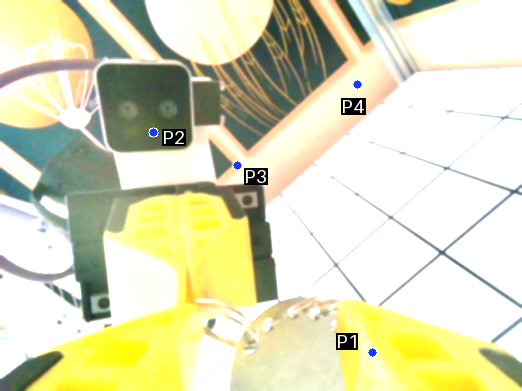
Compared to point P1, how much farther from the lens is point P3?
~683 mm
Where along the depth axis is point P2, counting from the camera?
~160 mm
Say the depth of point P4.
~741 mm
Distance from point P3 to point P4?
~333 mm
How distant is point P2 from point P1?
~138 mm
